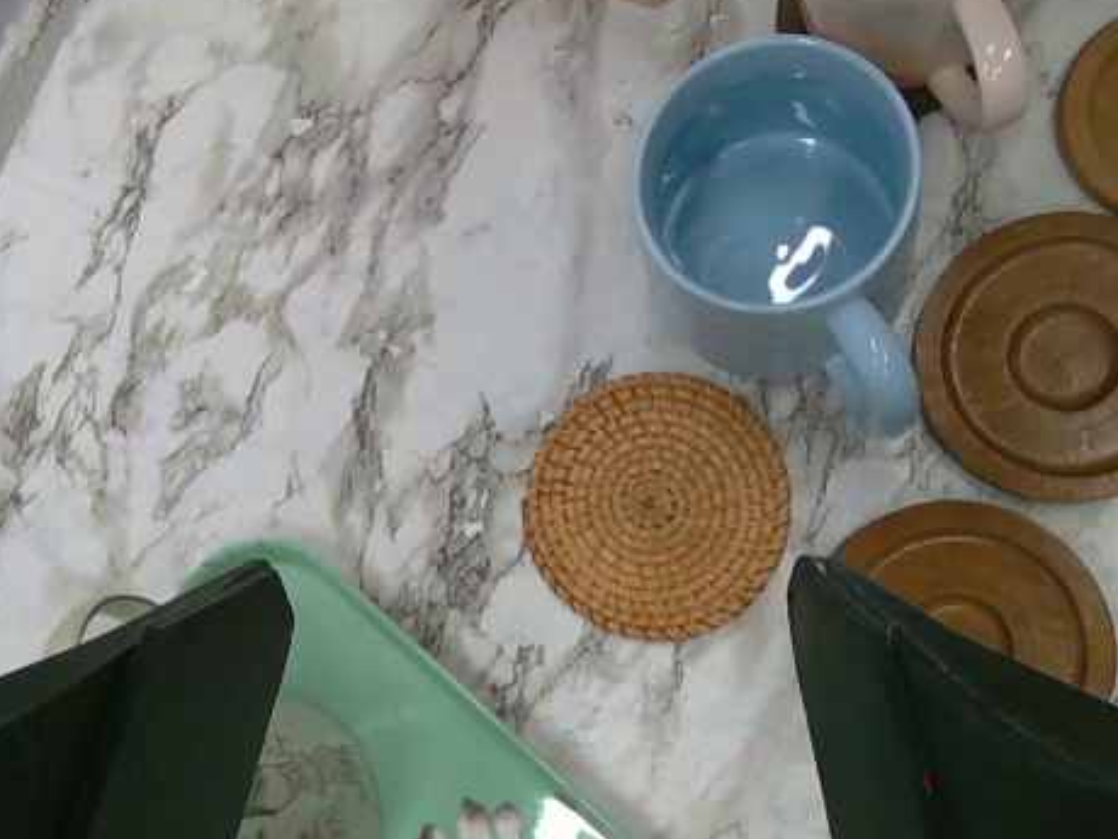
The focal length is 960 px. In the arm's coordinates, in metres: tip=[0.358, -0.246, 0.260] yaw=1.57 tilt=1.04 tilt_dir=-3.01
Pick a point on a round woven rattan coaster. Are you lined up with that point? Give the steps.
Round woven rattan coaster: pixel (657, 499)
Where the gripper would land, going straight down: (690, 596)
Offset right in the picture ≈ -0.012 m
Offset up in the picture ≈ 0.039 m
Picture right, in the arm's axes = (cos(yaw), sin(yaw)) = (cos(1.57), sin(1.57)) = (0.001, 1.000)
Picture up, in the arm's axes = (-sin(yaw), cos(yaw)) = (-1.000, 0.001)
Move = offset right × picture right + offset up × picture up = -0.012 × (0.001, 1.000) + 0.039 × (-1.000, 0.001) = (-0.039, -0.012) m
Target = tip + move = (0.358, -0.246) + (-0.039, -0.012) = (0.319, -0.258) m
Distance to move = √((-0.039)² + (-0.012)²) = 0.041 m
Lined up (within 0.02 m)? 0.041 ≥ 0.02, so no
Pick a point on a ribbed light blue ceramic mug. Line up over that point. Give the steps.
Ribbed light blue ceramic mug: pixel (776, 176)
Where the gripper would land, going straight down: (690, 596)
Offset right in the picture ≈ 0.040 m
Offset up in the picture ≈ 0.161 m
Picture right, in the arm's axes = (cos(yaw), sin(yaw)) = (cos(1.57), sin(1.57)) = (0.001, 1.000)
Picture up, in the arm's axes = (-sin(yaw), cos(yaw)) = (-1.000, 0.001)
Move = offset right × picture right + offset up × picture up = 0.040 × (0.001, 1.000) + 0.161 × (-1.000, 0.001) = (-0.161, 0.040) m
Target = tip + move = (0.358, -0.246) + (-0.161, 0.040) = (0.197, -0.206) m
Distance to move = √((-0.161)² + 0.040²) = 0.166 m
Lined up before moving (within 0.02 m)? 0.166 ≥ 0.02, so no
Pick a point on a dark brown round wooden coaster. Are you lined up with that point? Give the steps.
Dark brown round wooden coaster: pixel (975, 565)
Where the gripper would land, going straight down: (690, 596)
Offset right in the picture ≈ 0.107 m
Offset up in the picture ≈ 0.010 m
Picture right, in the arm's axes = (cos(yaw), sin(yaw)) = (cos(1.57), sin(1.57)) = (0.001, 1.000)
Picture up, in the arm's axes = (-sin(yaw), cos(yaw)) = (-1.000, 0.001)
Move = offset right × picture right + offset up × picture up = 0.107 × (0.001, 1.000) + 0.010 × (-1.000, 0.001) = (-0.010, 0.107) m
Target = tip + move = (0.358, -0.246) + (-0.010, 0.107) = (0.348, -0.139) m
Distance to move = √((-0.010)² + 0.107²) = 0.107 m
Lined up (within 0.02 m)? 0.107 ≥ 0.02, so no
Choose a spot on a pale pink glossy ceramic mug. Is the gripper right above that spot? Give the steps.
Pale pink glossy ceramic mug: pixel (922, 23)
Where the gripper would land, going straight down: (690, 596)
Offset right in the picture ≈ 0.090 m
Offset up in the picture ≈ 0.188 m
Picture right, in the arm's axes = (cos(yaw), sin(yaw)) = (cos(1.57), sin(1.57)) = (0.001, 1.000)
Picture up, in the arm's axes = (-sin(yaw), cos(yaw)) = (-1.000, 0.001)
Move = offset right × picture right + offset up × picture up = 0.090 × (0.001, 1.000) + 0.188 × (-1.000, 0.001) = (-0.188, 0.090) m
Target = tip + move = (0.358, -0.246) + (-0.188, 0.090) = (0.170, -0.156) m
Distance to move = √((-0.188)² + 0.090²) = 0.208 m
Lined up (within 0.02 m)? 0.208 ≥ 0.02, so no
